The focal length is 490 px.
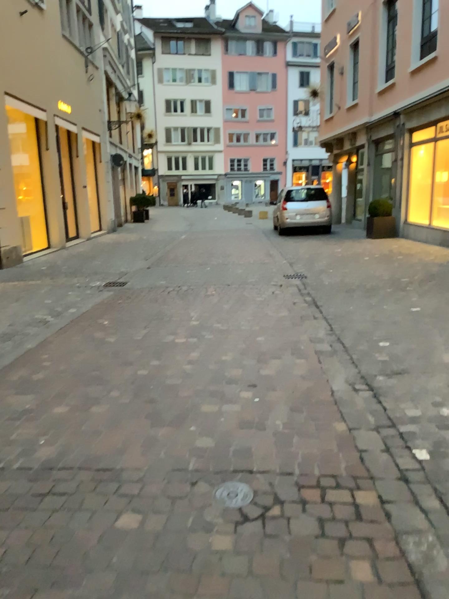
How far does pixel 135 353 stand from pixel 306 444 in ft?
6.37

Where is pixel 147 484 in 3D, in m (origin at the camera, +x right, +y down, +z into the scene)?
(-0.35, 0.87, 2.24)

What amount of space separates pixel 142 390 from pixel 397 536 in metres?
1.90

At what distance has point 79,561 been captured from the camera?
1.77 meters

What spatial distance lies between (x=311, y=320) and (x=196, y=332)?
3.82 feet

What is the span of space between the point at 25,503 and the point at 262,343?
2.48 m

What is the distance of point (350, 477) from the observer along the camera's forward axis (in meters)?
2.29

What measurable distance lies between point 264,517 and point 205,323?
299 centimetres

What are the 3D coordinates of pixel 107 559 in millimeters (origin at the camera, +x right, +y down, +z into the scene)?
(-417, 957, 1774)

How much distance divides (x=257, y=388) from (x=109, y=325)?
2.14 metres

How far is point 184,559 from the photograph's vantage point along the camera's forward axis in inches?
69.4

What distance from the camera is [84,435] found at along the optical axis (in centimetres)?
272

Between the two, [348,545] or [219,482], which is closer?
[348,545]

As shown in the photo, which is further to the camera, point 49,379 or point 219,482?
point 49,379

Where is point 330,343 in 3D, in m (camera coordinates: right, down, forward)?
(0.91, 0.44, 4.23)

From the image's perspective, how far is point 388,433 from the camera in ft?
8.89

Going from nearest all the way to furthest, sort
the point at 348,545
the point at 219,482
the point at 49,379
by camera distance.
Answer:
the point at 348,545 → the point at 219,482 → the point at 49,379

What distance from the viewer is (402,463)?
7.89ft

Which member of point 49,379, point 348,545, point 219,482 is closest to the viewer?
point 348,545

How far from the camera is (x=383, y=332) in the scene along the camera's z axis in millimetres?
4434

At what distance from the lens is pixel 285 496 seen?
2.14 m

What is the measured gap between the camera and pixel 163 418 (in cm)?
290
